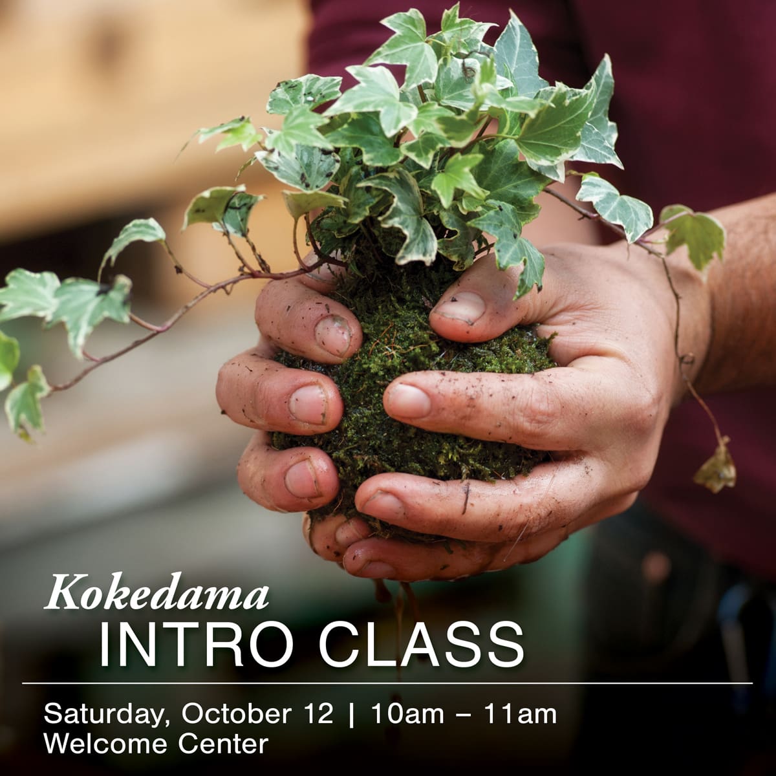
the green moss width, estimated (mm) ... 99
